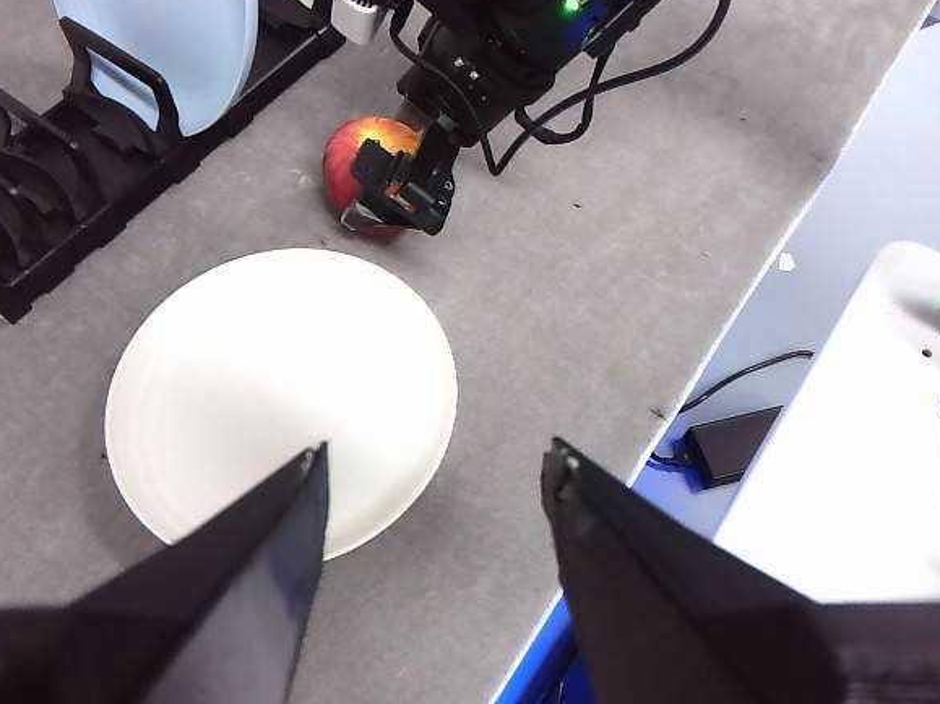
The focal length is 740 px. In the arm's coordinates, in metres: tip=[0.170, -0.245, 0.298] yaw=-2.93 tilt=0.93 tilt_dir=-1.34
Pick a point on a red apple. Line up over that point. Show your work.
Red apple: pixel (341, 166)
Spot straight below the gripper: (452, 680)
Gap right in the image ≈ -0.065 m
Gap up in the image ≈ 0.287 m
Image right, in the arm's axes = (cos(yaw), sin(yaw)) = (cos(-2.93), sin(-2.93)) = (-0.978, -0.210)
Image up, in the arm's axes = (-sin(yaw), cos(yaw)) = (0.210, -0.978)
Move = gap right × image right + gap up × image up = -0.065 × (-0.978, -0.210) + 0.287 × (0.210, -0.978) = (0.124, -0.267) m
New position = tip + move = (0.170, -0.245) + (0.124, -0.267) = (0.294, -0.512) m
Distance to move = √(0.124² + (-0.267)²) = 0.294 m
Lined up before the move (within 0.02 m)? 0.294 ≥ 0.02, so no
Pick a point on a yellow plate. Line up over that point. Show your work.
Yellow plate: pixel (281, 396)
Spot straight below the gripper: (452, 680)
Gap right in the image ≈ -0.101 m
Gap up in the image ≈ 0.154 m
Image right, in the arm's axes = (cos(yaw), sin(yaw)) = (cos(-2.93), sin(-2.93)) = (-0.978, -0.210)
Image up, in the arm's axes = (-sin(yaw), cos(yaw)) = (0.210, -0.978)
Move = gap right × image right + gap up × image up = -0.101 × (-0.978, -0.210) + 0.154 × (0.210, -0.978) = (0.131, -0.129) m
New position = tip + move = (0.170, -0.245) + (0.131, -0.129) = (0.301, -0.374) m
Distance to move = √(0.131² + (-0.129)²) = 0.184 m
Lined up before the move (within 0.02 m)? 0.184 ≥ 0.02, so no
